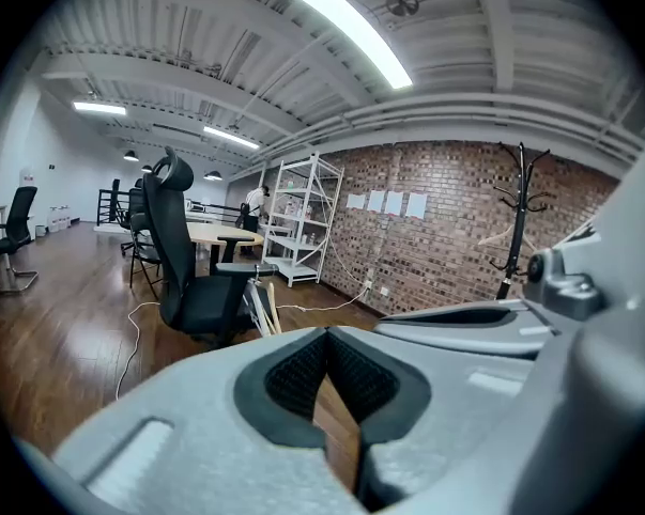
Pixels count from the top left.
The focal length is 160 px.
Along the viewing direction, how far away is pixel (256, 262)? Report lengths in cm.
The depth is 290.4 cm.
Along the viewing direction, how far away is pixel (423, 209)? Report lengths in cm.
The depth is 156.1 cm.
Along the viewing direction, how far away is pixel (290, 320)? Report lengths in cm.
The depth is 153.2 cm.
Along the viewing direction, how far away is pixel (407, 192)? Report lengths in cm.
The depth is 167.5 cm.
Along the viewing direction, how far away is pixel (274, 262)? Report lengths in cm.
The depth is 265.0 cm.
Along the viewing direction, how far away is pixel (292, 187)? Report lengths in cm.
The depth is 243.4 cm.
